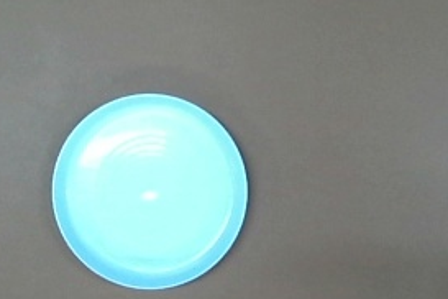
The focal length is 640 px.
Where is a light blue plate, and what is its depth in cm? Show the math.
Position in the image: (150, 176)
Opposite edges: (150, 94), (150, 288)
Size in pixels = 288 - 94 = 194 px
Real size ~ 18.6 cm
Distance from the camera = focal length * real size / size in pixels = 640 * 18.6 / 194 = 61.4 cm
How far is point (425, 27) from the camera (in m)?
0.616
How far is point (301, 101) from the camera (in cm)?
62.0
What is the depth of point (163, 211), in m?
0.621
